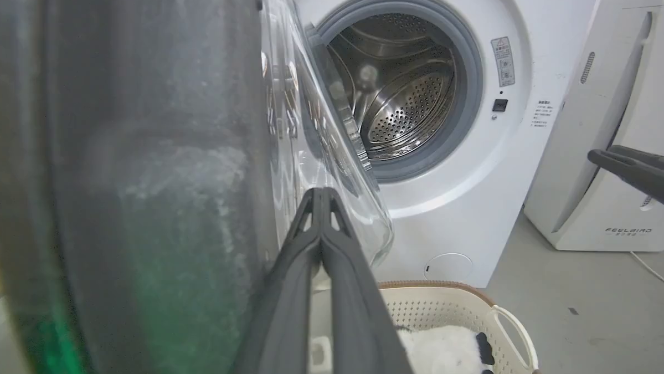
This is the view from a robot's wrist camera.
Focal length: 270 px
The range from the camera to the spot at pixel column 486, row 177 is 53.2 cm.
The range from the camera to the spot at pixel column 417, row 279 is 68.2 cm.
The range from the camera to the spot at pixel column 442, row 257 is 64.3 cm.
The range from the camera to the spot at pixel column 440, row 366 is 43.7 cm.
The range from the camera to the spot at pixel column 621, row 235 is 78.0 cm.
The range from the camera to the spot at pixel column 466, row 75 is 45.9 cm.
